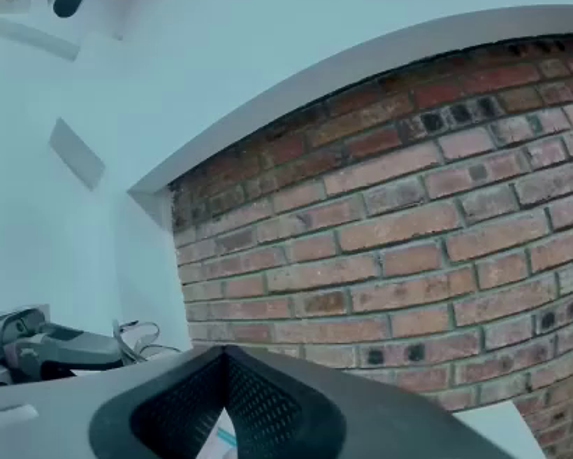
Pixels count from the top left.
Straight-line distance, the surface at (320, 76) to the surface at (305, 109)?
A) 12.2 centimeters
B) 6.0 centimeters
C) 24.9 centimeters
A) 12.2 centimeters

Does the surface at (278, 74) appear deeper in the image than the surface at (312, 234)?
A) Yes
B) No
B) No

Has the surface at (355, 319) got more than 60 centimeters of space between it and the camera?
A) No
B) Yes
A) No

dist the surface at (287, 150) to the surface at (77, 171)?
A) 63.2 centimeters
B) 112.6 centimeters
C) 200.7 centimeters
A) 63.2 centimeters

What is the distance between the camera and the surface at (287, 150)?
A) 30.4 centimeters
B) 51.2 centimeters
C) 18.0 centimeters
B) 51.2 centimeters

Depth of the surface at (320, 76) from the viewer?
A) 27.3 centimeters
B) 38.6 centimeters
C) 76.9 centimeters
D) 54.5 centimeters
B) 38.6 centimeters

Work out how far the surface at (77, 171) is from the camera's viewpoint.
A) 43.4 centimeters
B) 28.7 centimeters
A) 43.4 centimeters

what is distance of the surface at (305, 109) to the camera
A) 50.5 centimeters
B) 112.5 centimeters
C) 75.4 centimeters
A) 50.5 centimeters

